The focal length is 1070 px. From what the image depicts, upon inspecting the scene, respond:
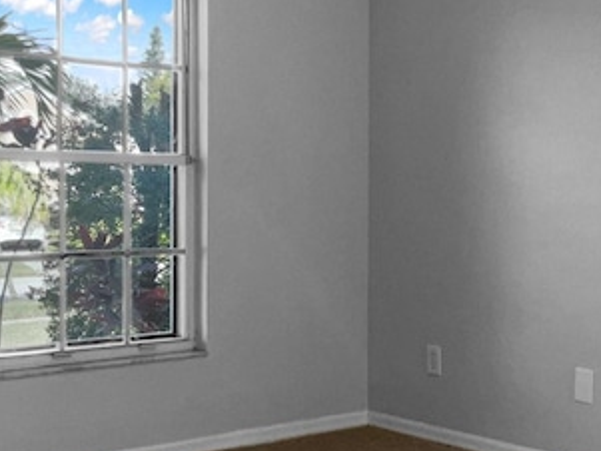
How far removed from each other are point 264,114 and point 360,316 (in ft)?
3.51

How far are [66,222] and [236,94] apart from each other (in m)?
0.92

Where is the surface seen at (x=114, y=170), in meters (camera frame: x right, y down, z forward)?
(-0.75, -0.22, 4.37)

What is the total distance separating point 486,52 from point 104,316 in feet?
6.28

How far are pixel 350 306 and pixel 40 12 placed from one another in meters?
1.90

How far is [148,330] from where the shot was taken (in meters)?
4.49

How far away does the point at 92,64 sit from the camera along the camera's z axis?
4.30 m

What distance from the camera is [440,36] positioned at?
4678 millimetres

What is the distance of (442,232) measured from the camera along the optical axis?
15.4ft

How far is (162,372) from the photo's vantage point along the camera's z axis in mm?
4409

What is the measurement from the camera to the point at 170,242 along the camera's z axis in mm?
4547

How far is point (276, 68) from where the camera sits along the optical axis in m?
4.72

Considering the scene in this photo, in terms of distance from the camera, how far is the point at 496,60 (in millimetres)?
4437

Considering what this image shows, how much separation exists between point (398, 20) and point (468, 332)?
1448 millimetres

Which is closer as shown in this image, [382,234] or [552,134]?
[552,134]

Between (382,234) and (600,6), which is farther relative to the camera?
(382,234)

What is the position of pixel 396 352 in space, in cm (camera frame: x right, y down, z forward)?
(44, 59, 493)

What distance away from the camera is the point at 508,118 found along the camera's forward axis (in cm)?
440

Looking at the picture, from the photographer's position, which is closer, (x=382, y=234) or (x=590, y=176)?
(x=590, y=176)

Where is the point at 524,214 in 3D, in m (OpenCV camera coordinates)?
(0.91, -0.04, 4.34)

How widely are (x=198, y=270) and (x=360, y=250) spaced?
2.83ft
